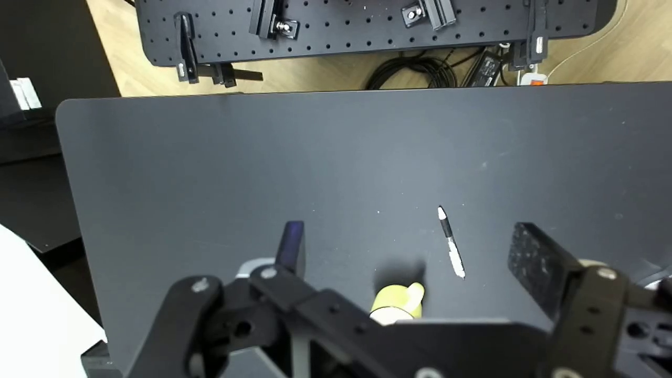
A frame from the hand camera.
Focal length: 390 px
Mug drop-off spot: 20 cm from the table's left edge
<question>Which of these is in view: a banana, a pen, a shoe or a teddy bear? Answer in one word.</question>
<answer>Pen</answer>
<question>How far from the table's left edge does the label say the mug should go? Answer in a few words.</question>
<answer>20 cm</answer>
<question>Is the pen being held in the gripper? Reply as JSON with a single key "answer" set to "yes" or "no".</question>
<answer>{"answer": "no"}</answer>
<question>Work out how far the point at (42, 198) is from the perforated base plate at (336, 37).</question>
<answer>Roughly 116.7 centimeters</answer>
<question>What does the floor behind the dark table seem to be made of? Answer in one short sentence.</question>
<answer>It seems to be made of light wood or a wood-look material.</answer>
